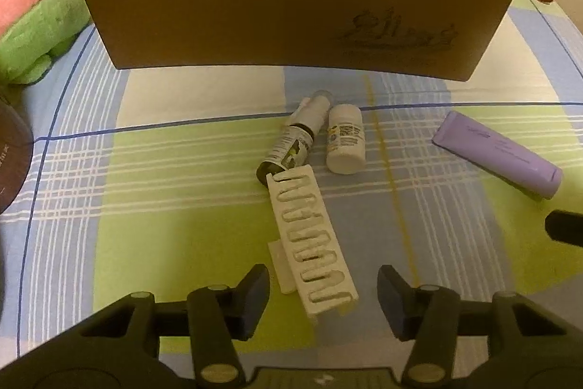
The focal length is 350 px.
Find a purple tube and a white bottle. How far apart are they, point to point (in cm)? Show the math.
Purple tube: pixel (499, 156), depth ≈ 25.3 cm
White bottle: pixel (345, 140), depth ≈ 23.8 cm
Offset across the image ≈ 12.4 cm
Depth offset = 25.3 - 23.8 = 1.5 cm
Total distance = √(offset across the image² + depth offset²) = √(12.4² + 1.5²) = 12.5 cm
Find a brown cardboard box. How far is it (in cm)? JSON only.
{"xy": [295, 14], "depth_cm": 24.2}
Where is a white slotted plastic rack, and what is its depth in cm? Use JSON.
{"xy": [312, 239], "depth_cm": 18.4}
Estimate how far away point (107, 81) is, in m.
0.274
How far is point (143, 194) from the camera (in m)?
0.232
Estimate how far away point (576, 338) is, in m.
0.060
